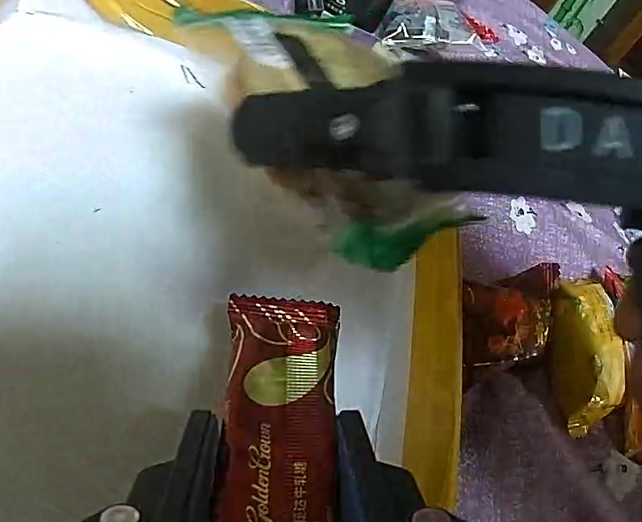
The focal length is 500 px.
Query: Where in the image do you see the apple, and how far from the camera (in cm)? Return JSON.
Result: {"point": null, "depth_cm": null}
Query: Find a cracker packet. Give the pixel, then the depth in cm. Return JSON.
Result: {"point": [341, 69], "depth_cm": 14.4}
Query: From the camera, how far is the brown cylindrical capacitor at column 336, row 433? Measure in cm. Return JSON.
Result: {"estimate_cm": null}
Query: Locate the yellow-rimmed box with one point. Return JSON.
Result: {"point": [430, 385]}
